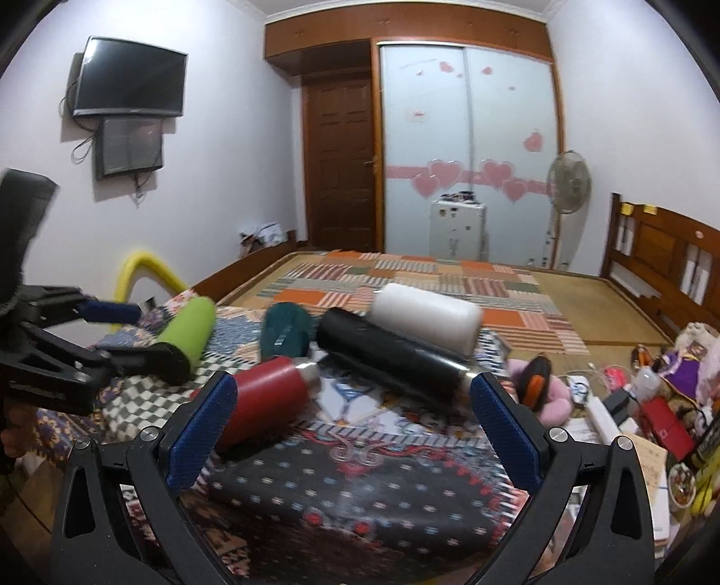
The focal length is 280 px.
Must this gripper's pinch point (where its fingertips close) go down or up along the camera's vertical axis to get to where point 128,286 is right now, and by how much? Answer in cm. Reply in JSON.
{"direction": "up", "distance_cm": 9.5}

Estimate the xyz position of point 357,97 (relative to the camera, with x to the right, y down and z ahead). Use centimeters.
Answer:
(6.2, -204.5, 230.5)

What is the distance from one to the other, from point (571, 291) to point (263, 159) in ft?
8.11

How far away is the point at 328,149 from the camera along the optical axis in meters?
2.62

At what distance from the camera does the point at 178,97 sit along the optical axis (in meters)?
1.02

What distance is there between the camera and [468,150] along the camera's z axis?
1.80 meters

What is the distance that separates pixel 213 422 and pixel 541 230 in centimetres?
246.6

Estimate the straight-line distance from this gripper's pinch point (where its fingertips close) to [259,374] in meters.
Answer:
0.14

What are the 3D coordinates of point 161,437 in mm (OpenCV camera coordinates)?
(-58, 43, 63)

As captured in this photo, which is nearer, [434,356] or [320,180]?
[434,356]

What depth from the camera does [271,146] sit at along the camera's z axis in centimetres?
225.6

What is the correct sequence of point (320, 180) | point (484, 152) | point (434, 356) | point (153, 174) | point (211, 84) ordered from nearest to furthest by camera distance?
point (434, 356)
point (153, 174)
point (211, 84)
point (484, 152)
point (320, 180)

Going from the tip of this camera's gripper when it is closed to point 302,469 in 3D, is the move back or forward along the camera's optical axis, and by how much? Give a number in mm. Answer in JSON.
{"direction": "forward", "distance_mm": 72}

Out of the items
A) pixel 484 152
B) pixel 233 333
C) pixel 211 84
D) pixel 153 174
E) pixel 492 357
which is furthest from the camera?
pixel 484 152

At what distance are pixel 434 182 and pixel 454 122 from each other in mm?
544

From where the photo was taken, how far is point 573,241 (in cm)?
157.8

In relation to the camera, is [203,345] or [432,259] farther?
[432,259]

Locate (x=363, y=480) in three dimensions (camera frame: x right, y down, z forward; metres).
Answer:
(0.010, 0.148, 0.192)

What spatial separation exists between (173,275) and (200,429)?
1.60 m

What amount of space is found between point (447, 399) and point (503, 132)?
2263 mm

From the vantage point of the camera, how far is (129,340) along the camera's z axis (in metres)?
0.50

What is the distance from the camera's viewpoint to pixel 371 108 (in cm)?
232.2

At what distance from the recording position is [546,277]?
45.68 inches

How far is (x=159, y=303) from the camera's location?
1297 mm

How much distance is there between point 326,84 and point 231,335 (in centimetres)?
300.5

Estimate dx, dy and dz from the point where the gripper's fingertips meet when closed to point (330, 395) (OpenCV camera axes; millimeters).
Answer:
(-25, 71, 165)

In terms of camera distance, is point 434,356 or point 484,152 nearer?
point 434,356
